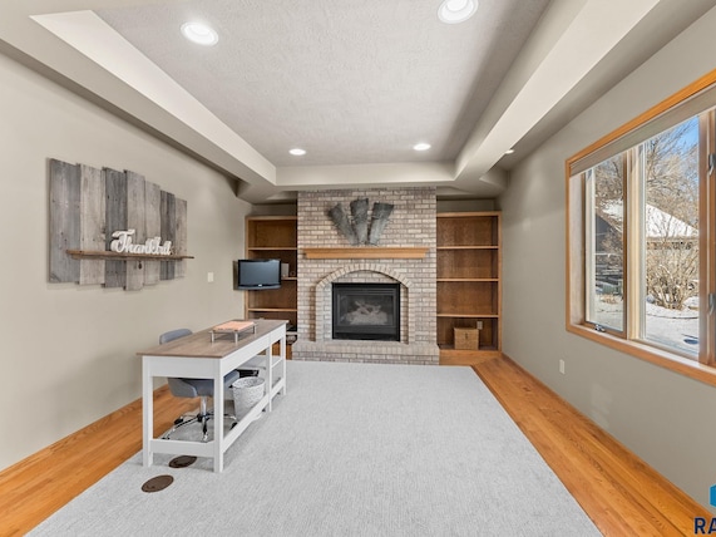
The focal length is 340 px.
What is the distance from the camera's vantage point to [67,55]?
1784mm

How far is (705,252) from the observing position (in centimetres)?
186

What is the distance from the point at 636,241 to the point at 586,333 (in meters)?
0.81

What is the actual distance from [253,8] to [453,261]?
4.47 metres

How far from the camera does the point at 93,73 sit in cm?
194

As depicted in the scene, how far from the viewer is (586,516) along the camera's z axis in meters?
1.76

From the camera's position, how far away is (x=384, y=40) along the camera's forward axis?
2.01 metres

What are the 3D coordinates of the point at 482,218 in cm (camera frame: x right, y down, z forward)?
(196, -78, 550)

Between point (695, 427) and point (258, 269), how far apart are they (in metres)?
4.64

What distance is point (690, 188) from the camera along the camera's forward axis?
6.60 feet

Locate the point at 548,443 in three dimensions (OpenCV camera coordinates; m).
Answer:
(1.34, 1.23, 2.47)

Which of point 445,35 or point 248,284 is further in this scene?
point 248,284

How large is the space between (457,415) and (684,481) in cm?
138

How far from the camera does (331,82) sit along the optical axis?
2.46m

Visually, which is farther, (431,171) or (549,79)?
(431,171)

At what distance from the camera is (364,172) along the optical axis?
14.9 ft

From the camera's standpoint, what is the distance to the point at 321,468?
2.13 m

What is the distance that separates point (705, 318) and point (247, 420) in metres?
2.84

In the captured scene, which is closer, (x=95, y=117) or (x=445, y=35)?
(x=445, y=35)

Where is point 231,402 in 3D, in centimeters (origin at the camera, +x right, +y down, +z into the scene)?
(-118, 124, 316)

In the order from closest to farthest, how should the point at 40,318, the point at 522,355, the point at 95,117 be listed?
the point at 40,318, the point at 95,117, the point at 522,355

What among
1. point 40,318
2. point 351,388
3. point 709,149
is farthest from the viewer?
point 351,388

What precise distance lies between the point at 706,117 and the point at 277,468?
3.11 m
